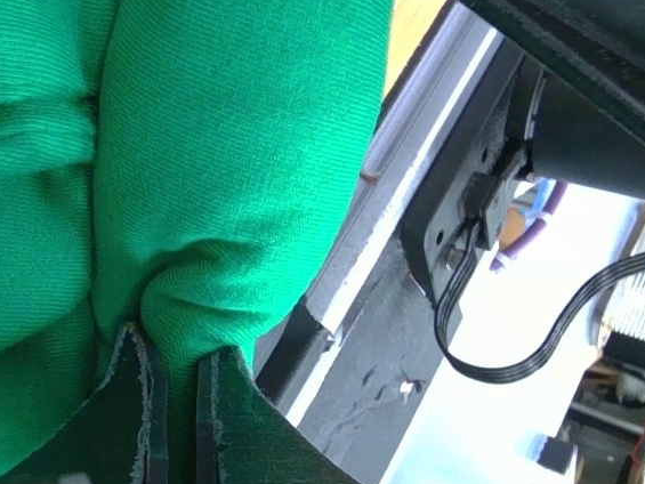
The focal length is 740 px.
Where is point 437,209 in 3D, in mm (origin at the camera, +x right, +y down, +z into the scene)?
(39, -12, 275)

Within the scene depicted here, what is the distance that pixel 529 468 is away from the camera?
2.238 feet

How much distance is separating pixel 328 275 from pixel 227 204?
0.133 meters

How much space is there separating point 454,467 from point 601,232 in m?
0.275

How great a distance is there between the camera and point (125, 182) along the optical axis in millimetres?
121

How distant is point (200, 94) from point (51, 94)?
2.4cm

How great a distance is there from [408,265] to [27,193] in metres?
0.189

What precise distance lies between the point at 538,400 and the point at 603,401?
378.1 centimetres

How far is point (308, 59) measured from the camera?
11.3 centimetres

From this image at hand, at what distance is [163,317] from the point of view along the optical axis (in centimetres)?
12.4

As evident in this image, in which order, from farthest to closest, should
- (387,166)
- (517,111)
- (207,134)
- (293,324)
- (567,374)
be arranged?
(567,374)
(517,111)
(387,166)
(293,324)
(207,134)

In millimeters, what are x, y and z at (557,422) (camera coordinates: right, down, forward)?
(220, 174, 761)

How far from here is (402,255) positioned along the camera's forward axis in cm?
28.3

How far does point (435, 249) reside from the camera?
0.935 feet

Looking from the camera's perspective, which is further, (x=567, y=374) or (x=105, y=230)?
(x=567, y=374)

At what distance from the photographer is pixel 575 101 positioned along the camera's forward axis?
11.80 inches

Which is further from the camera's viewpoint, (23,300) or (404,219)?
(404,219)

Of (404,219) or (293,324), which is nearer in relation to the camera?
(293,324)

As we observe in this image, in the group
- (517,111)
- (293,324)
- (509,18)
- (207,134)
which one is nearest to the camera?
(509,18)

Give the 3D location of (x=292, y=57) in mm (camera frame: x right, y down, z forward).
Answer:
(-5, -28, 112)

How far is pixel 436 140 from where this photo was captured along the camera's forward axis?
280 mm

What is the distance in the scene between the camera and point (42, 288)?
12.0 centimetres

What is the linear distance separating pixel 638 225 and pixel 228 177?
721mm
